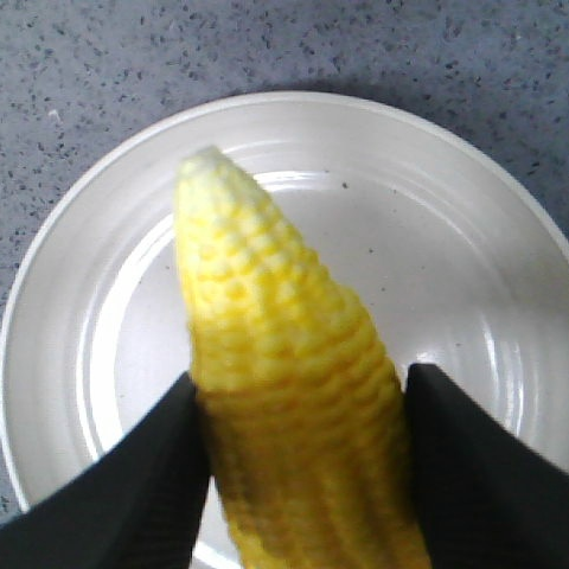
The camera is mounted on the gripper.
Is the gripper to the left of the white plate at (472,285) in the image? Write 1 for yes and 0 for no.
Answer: 1
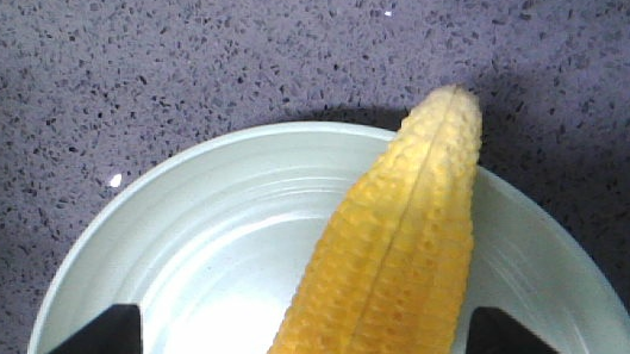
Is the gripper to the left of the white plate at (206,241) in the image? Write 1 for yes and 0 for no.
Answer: 0
